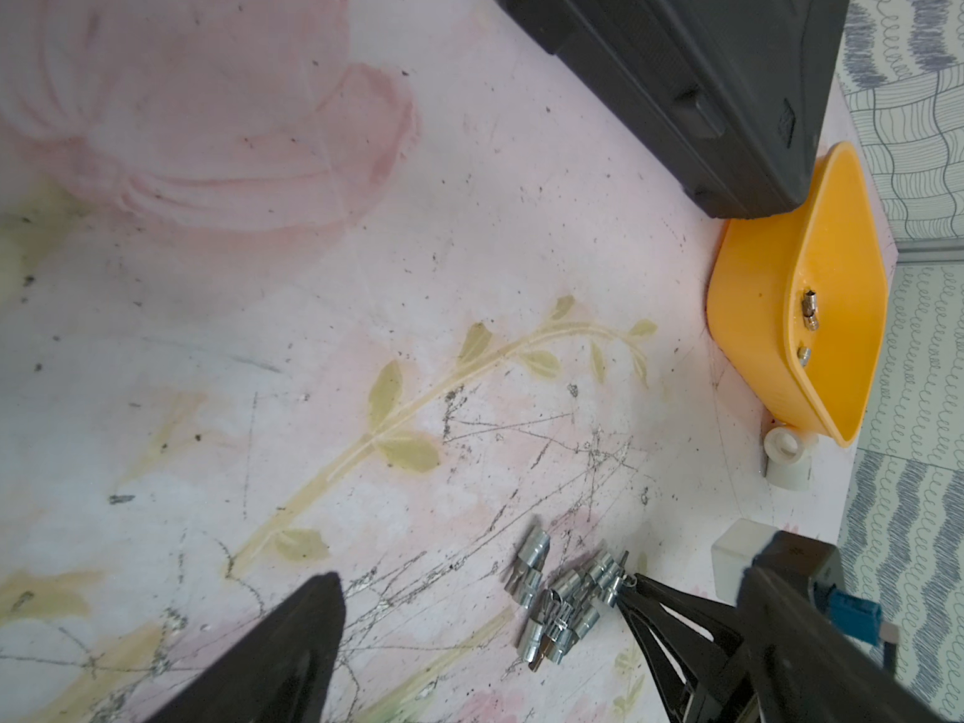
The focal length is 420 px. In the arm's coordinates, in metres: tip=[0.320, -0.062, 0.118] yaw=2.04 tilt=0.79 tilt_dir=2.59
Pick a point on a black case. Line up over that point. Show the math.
Black case: at (708, 69)
Going straight down, the gripper lands at: (379, 475)
Gap right in the image ≈ 0.124 m
Gap up in the image ≈ 0.160 m
Image right, in the arm's axes = (cos(yaw), sin(yaw)) = (cos(2.04), sin(2.04)) = (-0.452, 0.892)
Image up, in the arm's axes = (-sin(yaw), cos(yaw)) = (-0.892, -0.452)
Move = gap right × image right + gap up × image up = 0.124 × (-0.452, 0.892) + 0.160 × (-0.892, -0.452) = (-0.199, 0.038) m
New position = tip + move = (0.320, -0.062) + (-0.199, 0.038) = (0.121, -0.024) m
Length of the move = √((-0.199)² + 0.038²) = 0.203 m
Lined up before moving (within 0.02 m)? 0.203 ≥ 0.02, so no
